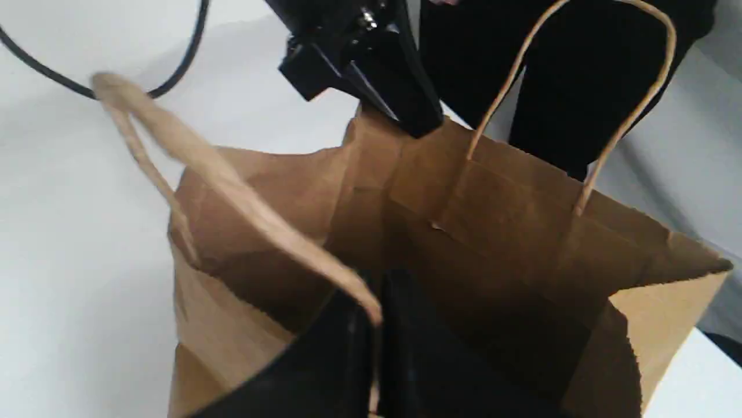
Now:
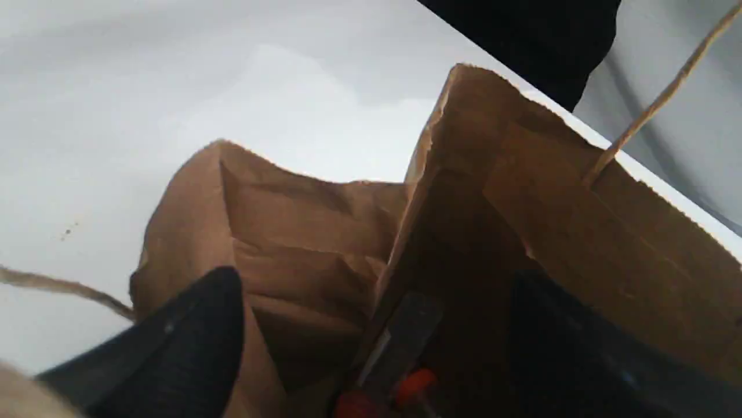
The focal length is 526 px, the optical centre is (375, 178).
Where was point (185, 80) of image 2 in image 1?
[82, 200]
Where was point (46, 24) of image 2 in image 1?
out of view
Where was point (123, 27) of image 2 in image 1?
[21, 142]
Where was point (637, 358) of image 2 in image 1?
on the gripper
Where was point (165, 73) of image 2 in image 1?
[62, 193]
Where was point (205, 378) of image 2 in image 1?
on the gripper
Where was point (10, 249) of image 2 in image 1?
out of view
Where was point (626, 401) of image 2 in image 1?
on the gripper
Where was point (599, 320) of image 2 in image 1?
on the gripper
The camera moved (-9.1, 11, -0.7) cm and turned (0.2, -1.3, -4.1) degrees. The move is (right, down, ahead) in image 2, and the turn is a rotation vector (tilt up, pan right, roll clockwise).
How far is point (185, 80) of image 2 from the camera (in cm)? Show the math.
Match in image 1: (82, 200)
Lens distortion: small
With the camera's turn undone = (82, 200) rotated by (-0.2, 1.3, 4.1) degrees = (97, 181)
Shift in y = 181 - 80 = 101 px
Pixels from centre = 181 - 178 = 3 px
Depth = (focal length · move down - pixels from centre · move ahead) / shift = (526 · 11 - 3 · (-0.7)) / 101 = (5786 - (-2.1)) / 101 = 5788.1 / 101 = 57.3 cm
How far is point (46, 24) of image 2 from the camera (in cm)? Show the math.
Match in image 1: out of view, so can't triangulate
Depth by eye ≈ 60.8 cm
